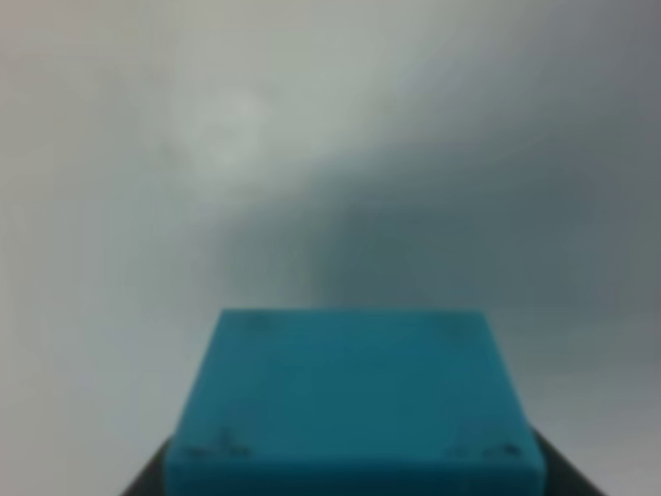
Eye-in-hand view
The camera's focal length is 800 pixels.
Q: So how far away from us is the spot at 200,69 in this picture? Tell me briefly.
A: It's roughly 0.169 meters from the lens.
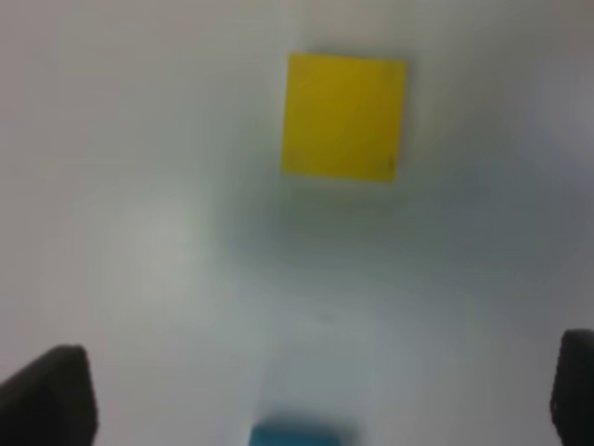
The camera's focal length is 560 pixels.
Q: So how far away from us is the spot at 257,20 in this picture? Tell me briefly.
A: It's roughly 0.232 meters from the lens.
